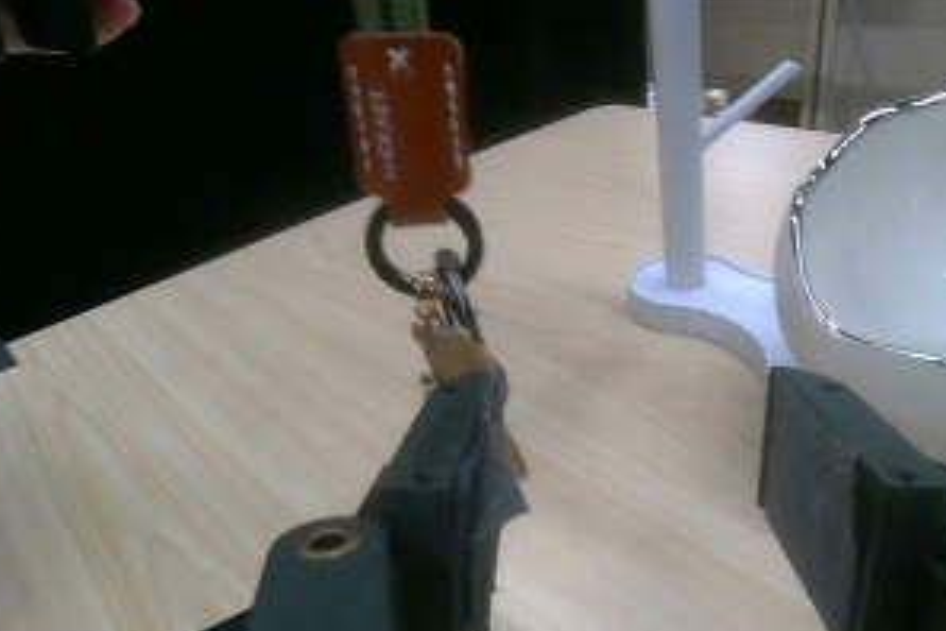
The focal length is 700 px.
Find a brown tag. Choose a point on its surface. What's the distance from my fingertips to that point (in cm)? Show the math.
Where the fingertips would meet: at (626, 416), depth: about 11.2 cm
Brown tag: at (402, 68), depth: about 14.1 cm
Ahead = object depth - fingertip depth = 14.1 - 11.2 = 2.9 cm
Right of the fingertips: about -4.3 cm
Down from the fingertips: about -6.9 cm
Total distance = sqrt(ahead^2 + right^2 + down^2) = sqrt(2.9^2 + (-4.3)^2 + (-6.9)^2) = 8.6 cm
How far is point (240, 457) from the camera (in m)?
0.292
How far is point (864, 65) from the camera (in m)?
1.561
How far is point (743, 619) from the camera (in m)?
0.203
